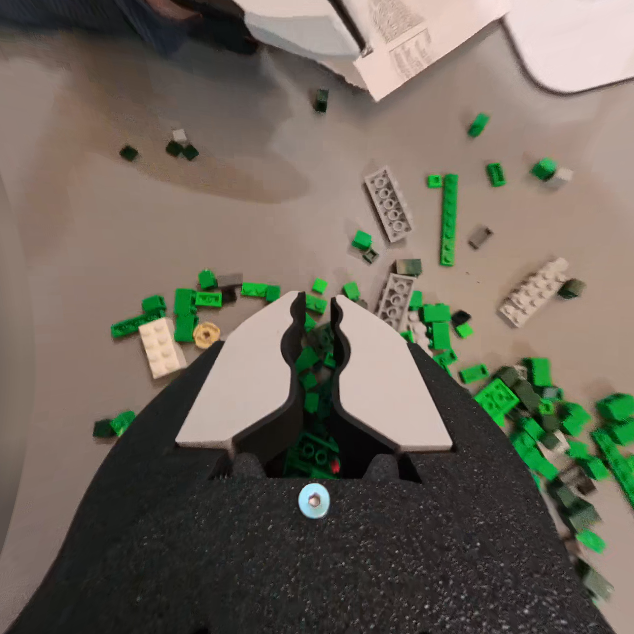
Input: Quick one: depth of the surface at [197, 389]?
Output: 0.076 metres
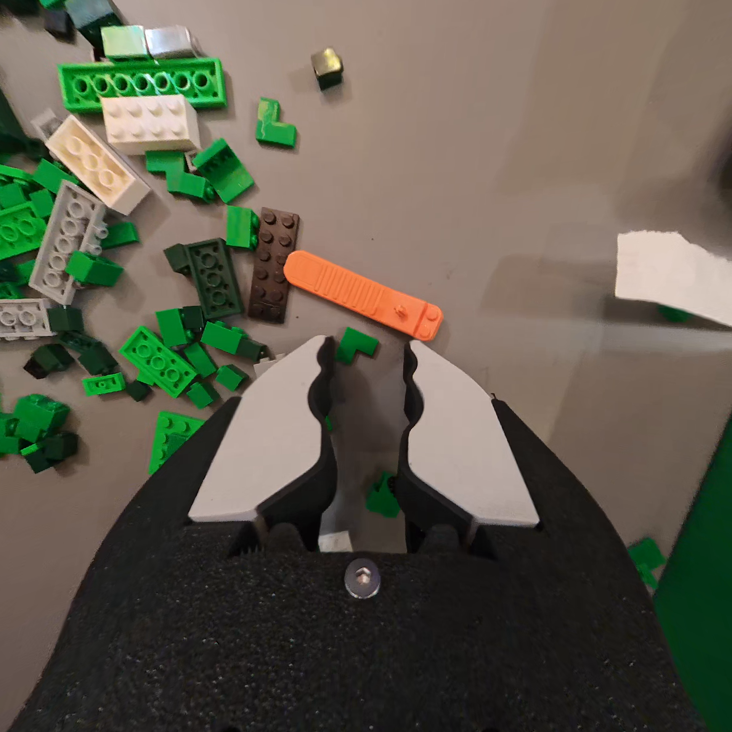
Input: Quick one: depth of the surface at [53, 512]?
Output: 0.154 metres
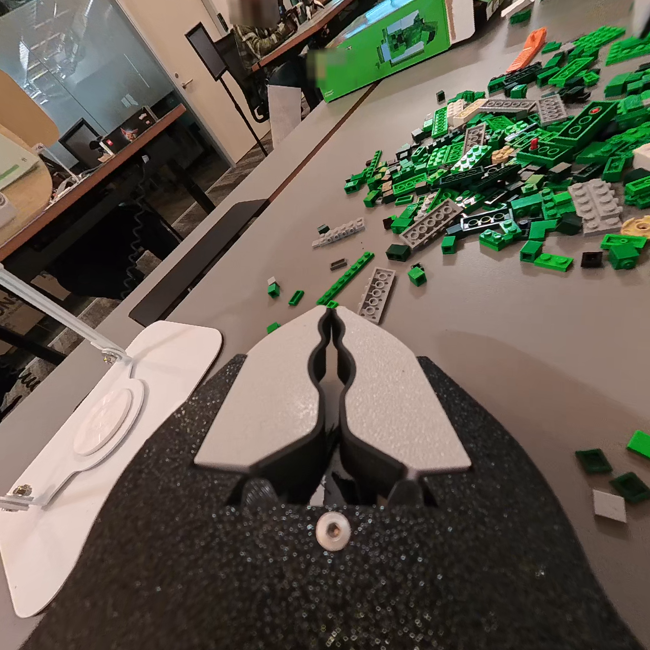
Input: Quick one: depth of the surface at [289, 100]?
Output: 2.430 metres
